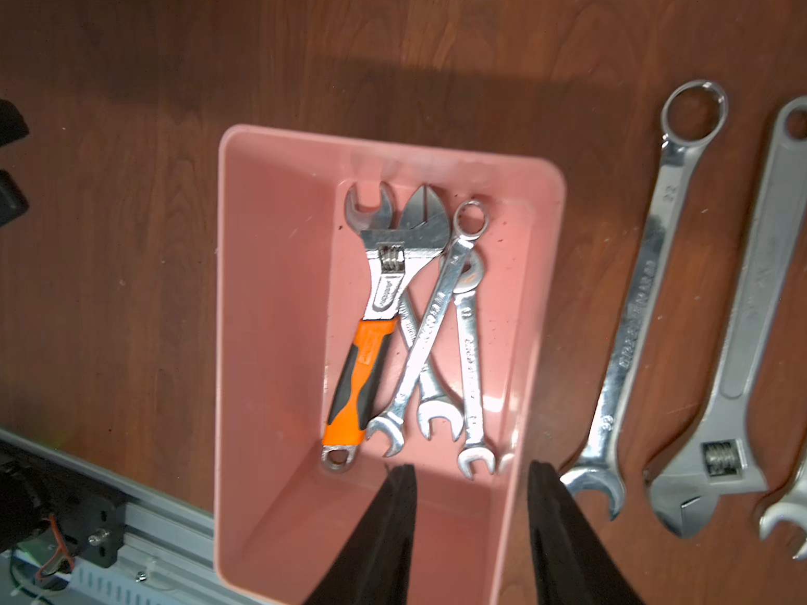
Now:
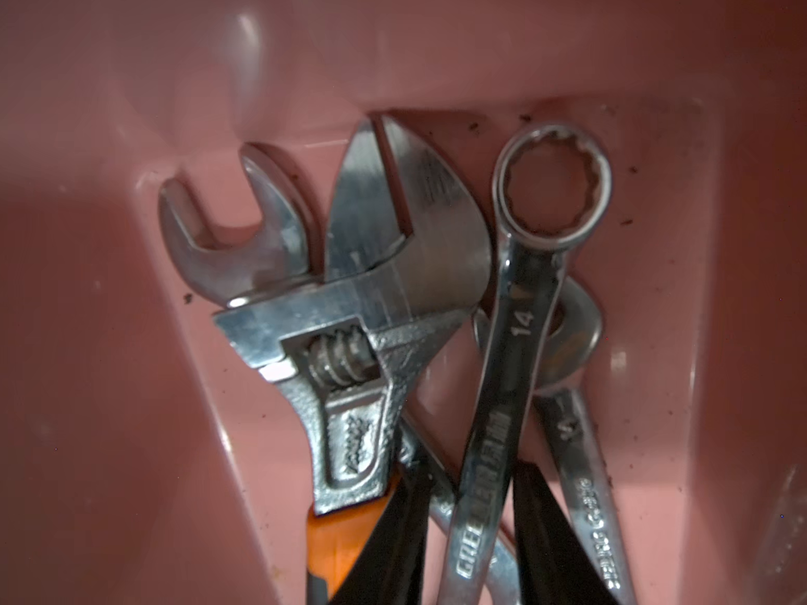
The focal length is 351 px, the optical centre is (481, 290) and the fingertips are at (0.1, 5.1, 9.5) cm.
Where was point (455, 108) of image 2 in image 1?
[450, 189]
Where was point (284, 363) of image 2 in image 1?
[375, 252]
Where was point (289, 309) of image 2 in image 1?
[383, 234]
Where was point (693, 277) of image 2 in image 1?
[521, 266]
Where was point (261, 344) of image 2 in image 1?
[371, 243]
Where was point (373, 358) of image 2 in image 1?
[404, 260]
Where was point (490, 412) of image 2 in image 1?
[436, 294]
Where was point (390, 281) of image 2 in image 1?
[416, 234]
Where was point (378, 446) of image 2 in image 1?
[394, 297]
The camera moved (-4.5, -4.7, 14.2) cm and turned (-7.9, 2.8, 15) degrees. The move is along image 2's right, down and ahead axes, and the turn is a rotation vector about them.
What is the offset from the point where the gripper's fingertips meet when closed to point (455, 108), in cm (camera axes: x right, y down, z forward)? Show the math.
Same point in image 1: (450, 189)
Lens distortion: small, but non-square pixels can throw off triangulation
Depth ≈ 7.5 cm
Right of the camera ≈ -0.5 cm
Down from the camera ≈ -3.7 cm
From the fingertips = (right, down, depth) - fingertips = (-0.5, -3.7, 7.5) - (0.1, 5.1, 9.5) = (-0.6, -8.8, -2.0) cm
Is that point where the fingertips would close? no
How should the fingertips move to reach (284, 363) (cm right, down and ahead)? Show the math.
Same point in image 1: (375, 252)
Lens distortion: small, but non-square pixels can throw off triangulation
Depth ≈ 8.1 cm
Right of the camera = (x - centre x) · depth / focal length = (284 - 481) · 8.1 / 351 = -4.5 cm
Down from the camera = (y - centre y) · depth / focal length = (363 - 290) · 8.1 / 351 = 1.7 cm
From the fingertips = (right, down, depth) - fingertips = (-4.5, 1.7, 8.1) - (0.1, 5.1, 9.5) = (-4.6, -3.4, -1.4) cm
Is that point where the fingertips would close? no
